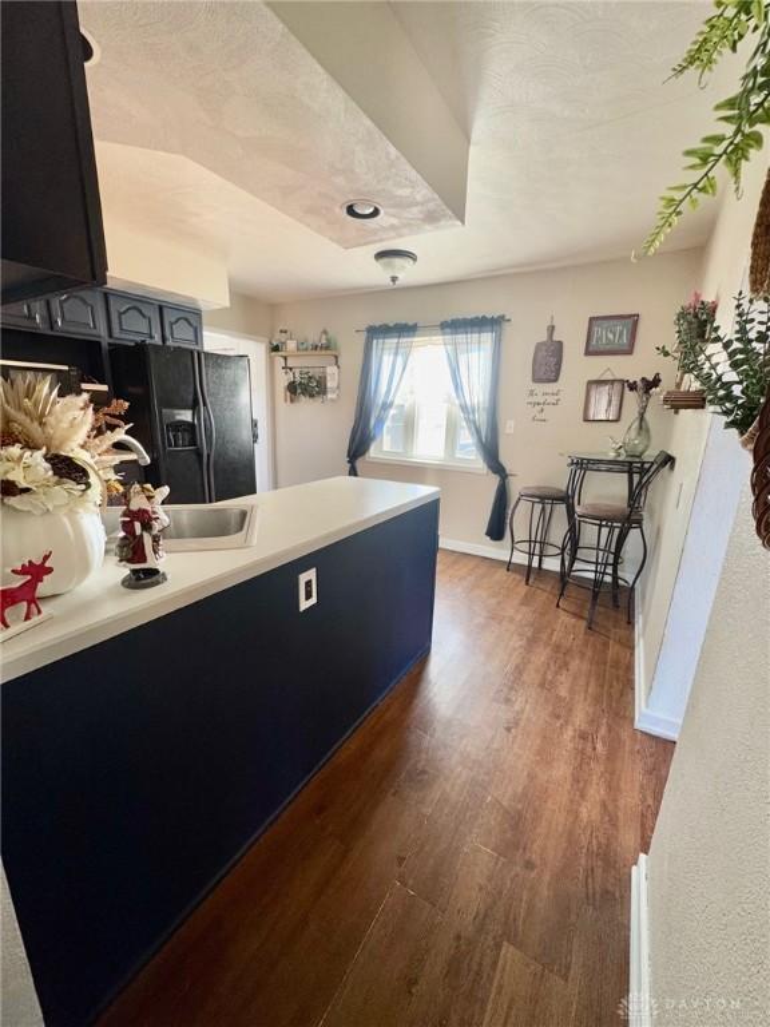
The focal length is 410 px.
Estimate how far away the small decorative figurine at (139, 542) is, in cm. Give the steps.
Endpoints: (144, 483), (140, 589)
Real span ≈ 24.7 cm
Span in pixels = √((144 − 140)² + (589 − 483)²) = 106 px
Distance from the camera = focal length × real span ÷ span in pixels = 410 × 24.7 ÷ 106 = 95.5 cm
